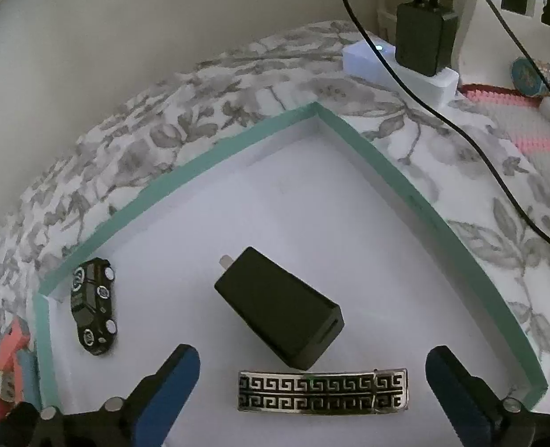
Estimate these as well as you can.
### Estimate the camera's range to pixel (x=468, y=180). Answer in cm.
15.8cm from the camera.

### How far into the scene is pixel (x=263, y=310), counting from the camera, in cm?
It's roughly 10.4cm from the lens.

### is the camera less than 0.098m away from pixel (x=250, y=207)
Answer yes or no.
No.

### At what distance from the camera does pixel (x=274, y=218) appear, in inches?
Looks like 6.9in.

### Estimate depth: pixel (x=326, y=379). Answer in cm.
About 10.6cm from the camera.

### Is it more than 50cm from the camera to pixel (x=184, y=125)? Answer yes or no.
No.

